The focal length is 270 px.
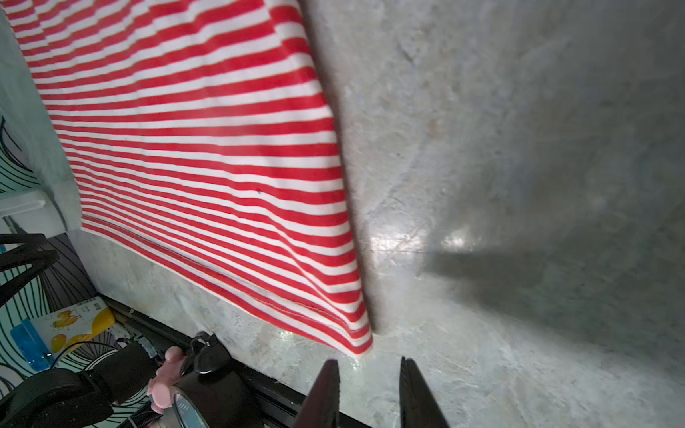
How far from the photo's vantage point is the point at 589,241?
0.07m

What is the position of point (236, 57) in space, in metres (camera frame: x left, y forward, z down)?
(0.046, 0.125, -0.064)

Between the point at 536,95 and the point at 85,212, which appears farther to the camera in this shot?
the point at 85,212

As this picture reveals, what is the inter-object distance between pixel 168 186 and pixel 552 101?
0.788ft

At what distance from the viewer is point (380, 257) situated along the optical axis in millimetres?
124

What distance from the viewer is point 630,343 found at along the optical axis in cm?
7.5

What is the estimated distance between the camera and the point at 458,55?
80 mm

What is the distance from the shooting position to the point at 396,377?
14.4 centimetres

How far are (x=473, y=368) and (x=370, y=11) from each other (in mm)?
138

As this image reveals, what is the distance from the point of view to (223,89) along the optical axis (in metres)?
0.14

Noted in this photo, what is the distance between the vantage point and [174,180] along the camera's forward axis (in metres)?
0.21

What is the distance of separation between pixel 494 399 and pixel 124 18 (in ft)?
0.90

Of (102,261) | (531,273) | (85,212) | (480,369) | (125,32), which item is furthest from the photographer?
(102,261)

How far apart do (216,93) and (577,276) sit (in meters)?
0.17

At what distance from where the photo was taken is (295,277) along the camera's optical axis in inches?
6.31

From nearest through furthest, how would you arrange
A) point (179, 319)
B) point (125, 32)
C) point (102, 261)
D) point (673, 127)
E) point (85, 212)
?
point (673, 127) < point (125, 32) < point (179, 319) < point (85, 212) < point (102, 261)

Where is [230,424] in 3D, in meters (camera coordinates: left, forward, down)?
(0.103, 0.259, 0.185)

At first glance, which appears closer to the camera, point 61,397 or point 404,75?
point 404,75

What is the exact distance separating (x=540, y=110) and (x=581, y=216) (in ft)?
0.10

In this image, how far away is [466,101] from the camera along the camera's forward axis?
0.08 meters

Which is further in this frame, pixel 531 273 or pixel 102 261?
pixel 102 261

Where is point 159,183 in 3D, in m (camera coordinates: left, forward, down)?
(0.141, 0.225, -0.022)

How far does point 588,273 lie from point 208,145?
7.24 inches
